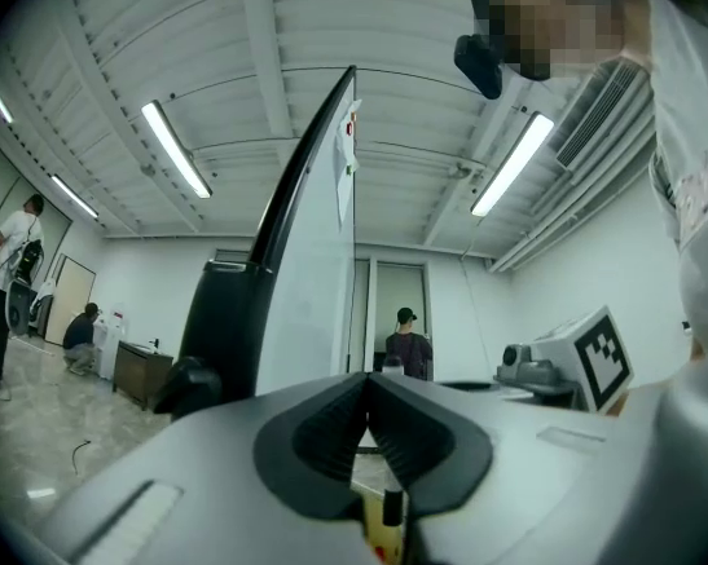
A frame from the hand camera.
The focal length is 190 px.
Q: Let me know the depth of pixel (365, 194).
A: Close to 2.120 meters.
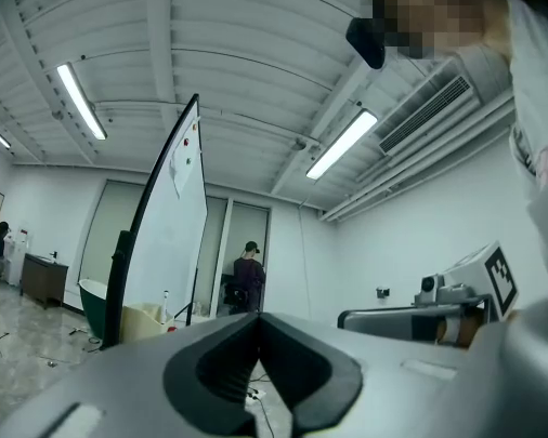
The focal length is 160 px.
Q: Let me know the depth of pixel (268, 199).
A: Close to 3.233 meters.
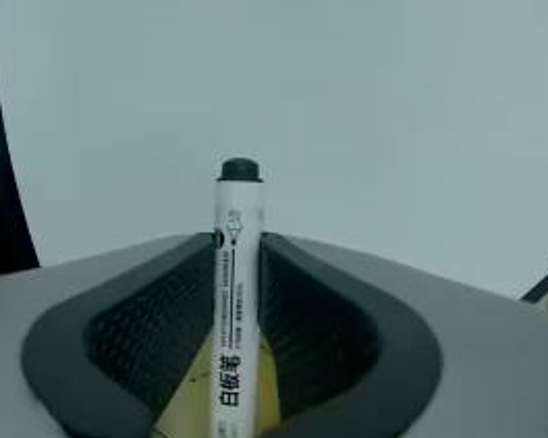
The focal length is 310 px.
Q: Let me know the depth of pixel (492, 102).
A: Close to 0.196 meters.
